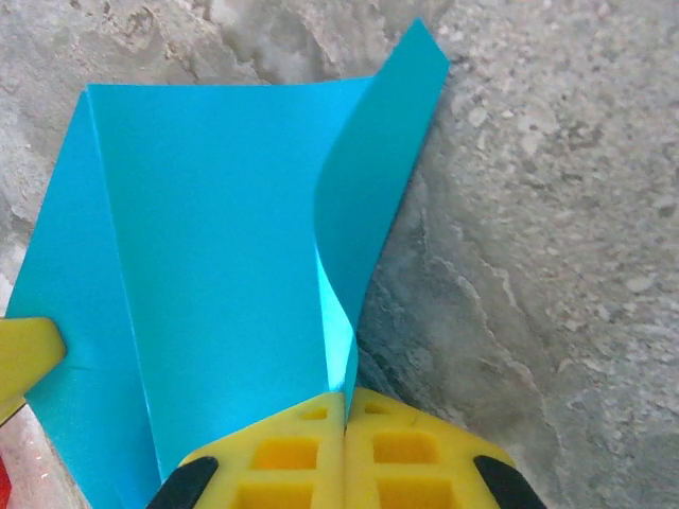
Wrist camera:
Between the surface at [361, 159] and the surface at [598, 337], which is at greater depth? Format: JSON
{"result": "surface at [361, 159]"}
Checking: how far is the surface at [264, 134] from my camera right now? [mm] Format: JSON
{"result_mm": 111}
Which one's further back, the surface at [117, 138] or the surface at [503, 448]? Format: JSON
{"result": "surface at [117, 138]"}
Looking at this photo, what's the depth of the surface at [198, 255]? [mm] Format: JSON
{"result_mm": 117}
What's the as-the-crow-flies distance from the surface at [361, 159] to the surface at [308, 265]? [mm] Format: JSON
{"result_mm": 31}
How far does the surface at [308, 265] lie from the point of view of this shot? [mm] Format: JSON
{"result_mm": 110}
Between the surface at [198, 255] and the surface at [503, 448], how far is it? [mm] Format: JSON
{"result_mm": 91}
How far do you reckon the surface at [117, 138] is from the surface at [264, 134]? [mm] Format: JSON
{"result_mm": 48}
